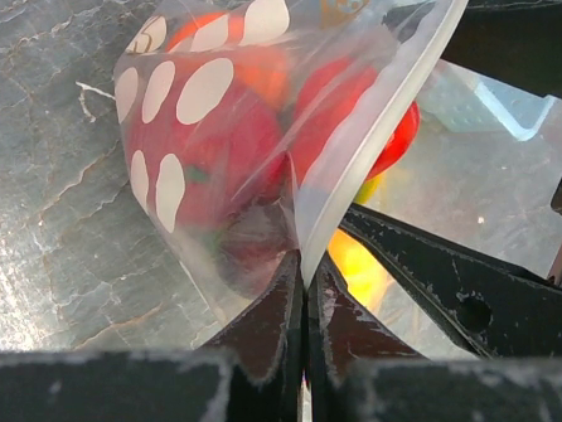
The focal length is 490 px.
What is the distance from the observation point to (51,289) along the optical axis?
305 mm

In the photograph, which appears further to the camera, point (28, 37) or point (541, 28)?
point (28, 37)

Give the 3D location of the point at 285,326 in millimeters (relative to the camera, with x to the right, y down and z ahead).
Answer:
(1, 21, 89)

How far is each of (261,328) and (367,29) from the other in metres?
0.088

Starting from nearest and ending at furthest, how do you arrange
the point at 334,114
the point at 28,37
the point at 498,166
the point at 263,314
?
the point at 263,314
the point at 334,114
the point at 28,37
the point at 498,166

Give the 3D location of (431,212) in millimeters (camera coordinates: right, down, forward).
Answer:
(128, 1, 412)

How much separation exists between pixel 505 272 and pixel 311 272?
4.5 centimetres

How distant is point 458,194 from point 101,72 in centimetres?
29.8

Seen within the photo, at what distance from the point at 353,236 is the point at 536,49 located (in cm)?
7.9

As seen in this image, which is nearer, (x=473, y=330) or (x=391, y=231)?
(x=473, y=330)

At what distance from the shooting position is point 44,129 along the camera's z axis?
0.297 metres

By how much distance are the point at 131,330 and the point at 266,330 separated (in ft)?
0.854

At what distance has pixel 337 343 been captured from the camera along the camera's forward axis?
3.17 inches

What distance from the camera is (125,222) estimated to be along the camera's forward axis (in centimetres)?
31.8

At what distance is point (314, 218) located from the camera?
110 mm

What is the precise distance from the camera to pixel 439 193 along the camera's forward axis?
0.414m

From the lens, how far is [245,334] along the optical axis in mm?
86

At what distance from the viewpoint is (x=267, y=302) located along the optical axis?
0.337 ft

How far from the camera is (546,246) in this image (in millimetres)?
470

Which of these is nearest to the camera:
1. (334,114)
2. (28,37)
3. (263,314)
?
(263,314)

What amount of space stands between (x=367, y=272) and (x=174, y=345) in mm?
155

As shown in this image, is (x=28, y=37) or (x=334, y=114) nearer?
(x=334, y=114)

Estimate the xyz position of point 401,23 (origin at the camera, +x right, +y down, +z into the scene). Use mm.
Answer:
(31, -49, 124)
